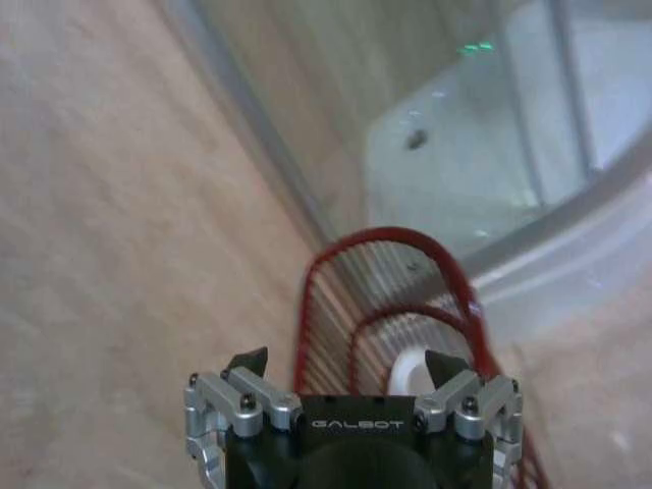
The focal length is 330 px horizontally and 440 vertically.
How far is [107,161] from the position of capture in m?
0.34

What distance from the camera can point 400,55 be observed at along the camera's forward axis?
0.68 metres

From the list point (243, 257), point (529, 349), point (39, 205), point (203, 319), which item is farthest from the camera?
point (529, 349)

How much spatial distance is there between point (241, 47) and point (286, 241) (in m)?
0.26

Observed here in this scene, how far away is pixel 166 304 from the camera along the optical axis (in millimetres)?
353

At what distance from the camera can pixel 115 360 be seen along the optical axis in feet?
0.95

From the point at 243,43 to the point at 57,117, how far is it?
0.28m

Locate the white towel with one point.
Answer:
(410, 370)

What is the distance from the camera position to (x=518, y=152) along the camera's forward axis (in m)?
0.58

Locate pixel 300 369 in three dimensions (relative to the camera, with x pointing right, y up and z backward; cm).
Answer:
(-4.7, -13.7, -50.4)

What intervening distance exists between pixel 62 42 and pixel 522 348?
840mm

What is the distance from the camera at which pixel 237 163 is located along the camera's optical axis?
557 millimetres

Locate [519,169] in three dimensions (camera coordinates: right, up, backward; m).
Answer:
(0.335, 0.105, -0.589)

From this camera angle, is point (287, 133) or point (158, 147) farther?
point (287, 133)

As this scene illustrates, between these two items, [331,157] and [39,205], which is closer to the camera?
[39,205]

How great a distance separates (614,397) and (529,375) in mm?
135

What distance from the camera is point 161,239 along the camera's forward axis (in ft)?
1.22

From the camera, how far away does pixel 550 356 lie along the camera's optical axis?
67.9cm
